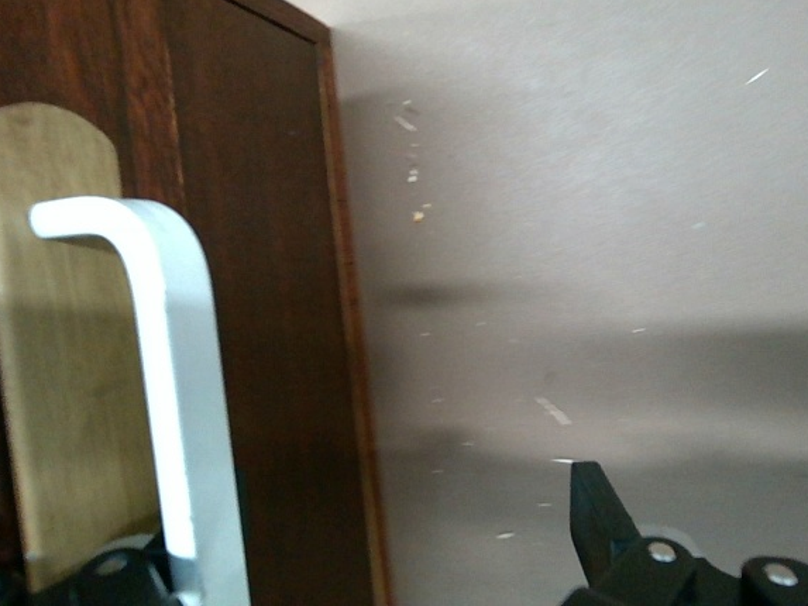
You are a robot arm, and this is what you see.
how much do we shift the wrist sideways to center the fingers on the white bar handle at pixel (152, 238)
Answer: Should be 0.05 m left.
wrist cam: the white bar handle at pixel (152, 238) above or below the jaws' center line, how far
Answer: Roughly 0.07 m up.
